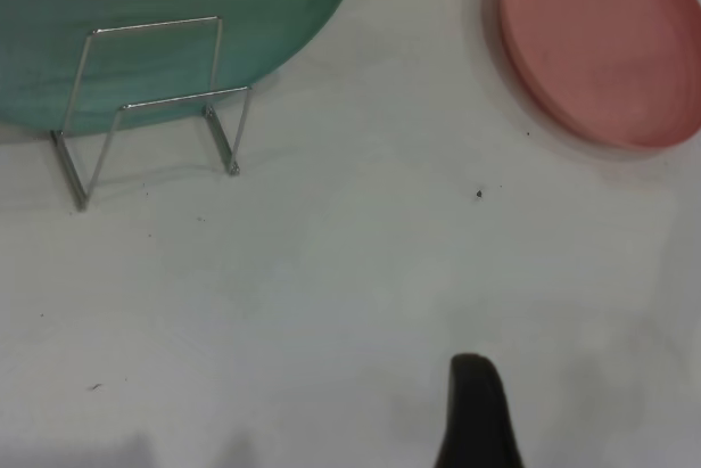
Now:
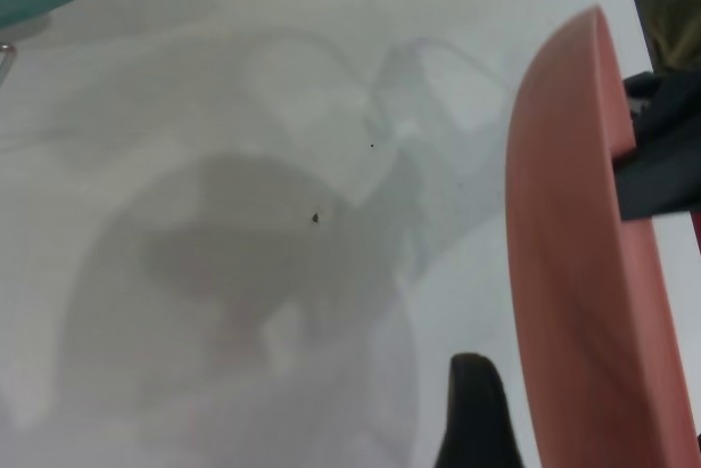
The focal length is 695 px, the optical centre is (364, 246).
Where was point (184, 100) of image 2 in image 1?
[374, 126]
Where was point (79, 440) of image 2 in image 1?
[316, 354]
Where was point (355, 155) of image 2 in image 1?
[515, 151]
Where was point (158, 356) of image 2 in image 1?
[366, 303]
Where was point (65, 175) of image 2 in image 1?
[298, 184]
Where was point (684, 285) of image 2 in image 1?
out of view
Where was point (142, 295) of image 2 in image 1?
[352, 261]
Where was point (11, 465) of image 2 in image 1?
[276, 366]
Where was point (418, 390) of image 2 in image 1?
[587, 339]
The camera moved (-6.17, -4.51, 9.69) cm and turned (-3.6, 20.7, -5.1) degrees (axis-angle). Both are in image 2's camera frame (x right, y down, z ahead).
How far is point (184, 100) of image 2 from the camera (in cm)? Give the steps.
Same point in image 1: (374, 126)
Lens distortion: small
Corrected for the turn = (374, 126) rotated by (3.6, -20.7, 5.1) degrees = (125, 61)
Shift in x = 125 - 184 = -59 px
Pixels from centre = 125 - 364 = -239 px
Depth = (focal length * move right - pixels from centre * move ahead) / shift = (695 * (-6.17) - (-239) * 9.69) / (-59) = (-4288.15 - (-2315.91)) / (-59) = -1972.24 / (-59) = 33.4 cm
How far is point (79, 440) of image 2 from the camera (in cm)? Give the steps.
Same point in image 1: (316, 354)
Lens distortion: small
Corrected for the turn = (316, 354) rotated by (3.6, -20.7, 5.1) degrees = (38, 301)
Shift in y = 301 - 440 = -139 px
Pixels from centre = 301 - 246 = 55 px
Depth = (focal length * move down - pixels from centre * move ahead) / shift = (695 * (-4.51) - 55 * 9.69) / (-139) = (-3134.45 - 532.95) / (-139) = -3667.4 / (-139) = 26.4 cm
